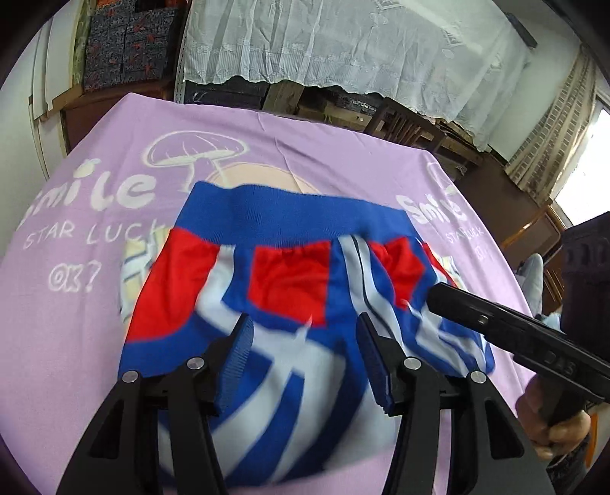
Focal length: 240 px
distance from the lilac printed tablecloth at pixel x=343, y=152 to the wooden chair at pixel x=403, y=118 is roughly 66.7 centimeters
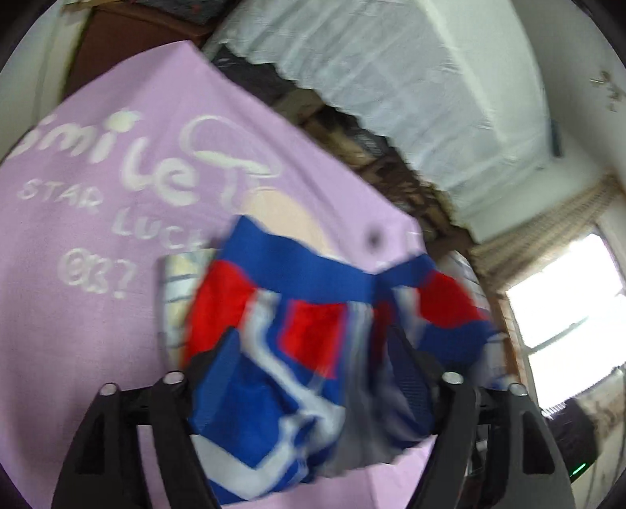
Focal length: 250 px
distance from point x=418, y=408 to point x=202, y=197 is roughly 24.1 centimeters
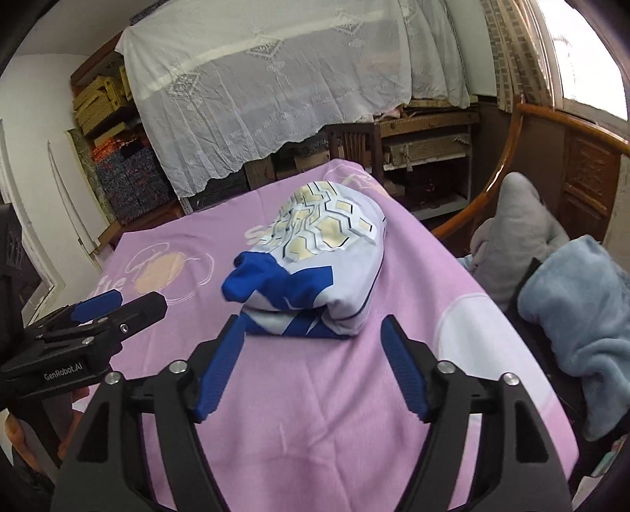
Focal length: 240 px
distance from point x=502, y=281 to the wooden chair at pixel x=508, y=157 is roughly 40.5 centimeters
